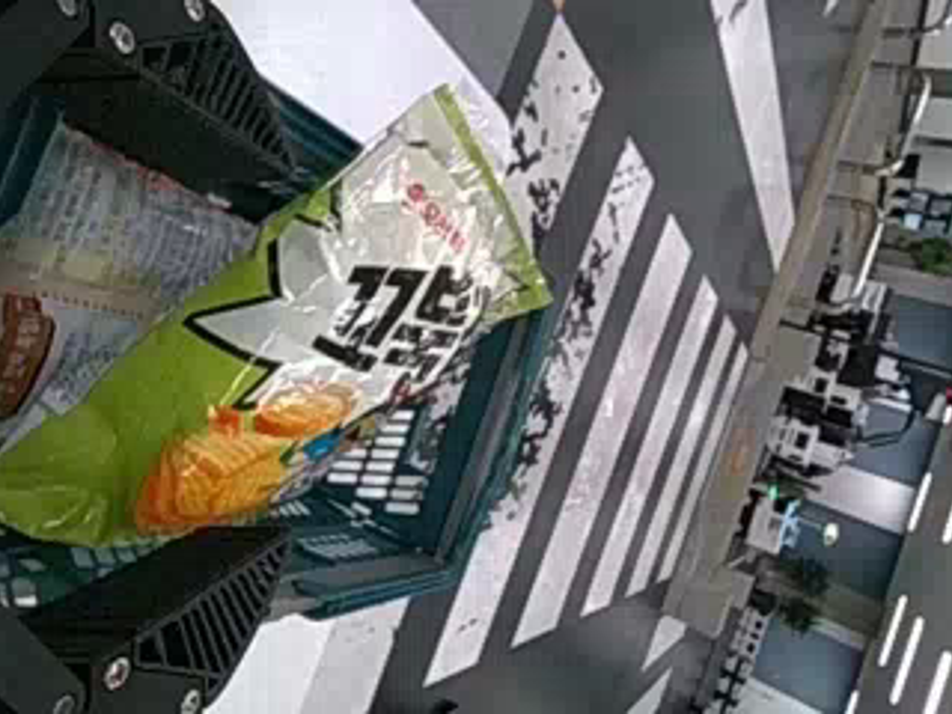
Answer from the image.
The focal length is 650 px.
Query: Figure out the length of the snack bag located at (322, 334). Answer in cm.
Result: Maybe 21.9 cm.
